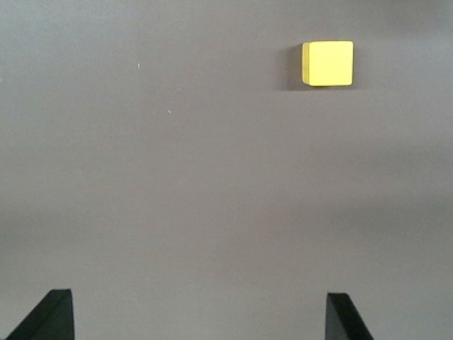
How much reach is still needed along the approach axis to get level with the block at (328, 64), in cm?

33.9 cm

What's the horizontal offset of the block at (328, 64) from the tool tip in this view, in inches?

Right by 4.9 in

